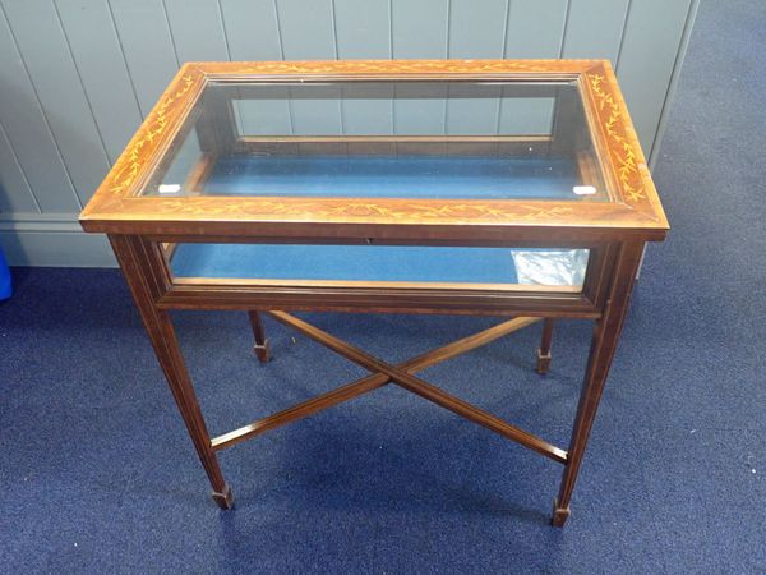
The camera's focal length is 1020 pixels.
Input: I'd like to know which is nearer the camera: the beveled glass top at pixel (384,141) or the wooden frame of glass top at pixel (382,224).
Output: the wooden frame of glass top
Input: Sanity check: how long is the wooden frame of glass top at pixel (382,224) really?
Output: 59 centimeters
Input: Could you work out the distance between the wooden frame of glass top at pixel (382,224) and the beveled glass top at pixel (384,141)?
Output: 24 centimeters
